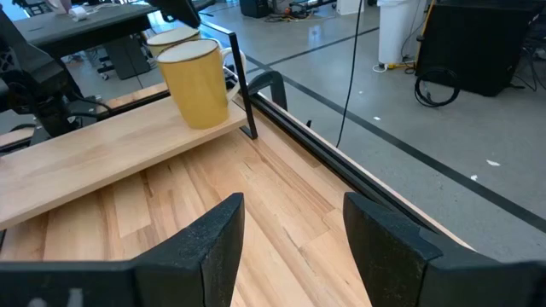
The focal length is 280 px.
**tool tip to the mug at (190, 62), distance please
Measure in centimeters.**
around 32.9 cm

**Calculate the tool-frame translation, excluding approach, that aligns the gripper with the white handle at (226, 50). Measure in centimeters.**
7.8 cm left, 5.6 cm up

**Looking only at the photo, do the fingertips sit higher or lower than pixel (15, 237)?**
higher

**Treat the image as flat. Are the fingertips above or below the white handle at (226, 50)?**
below

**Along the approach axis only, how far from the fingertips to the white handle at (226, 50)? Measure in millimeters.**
around 349 mm

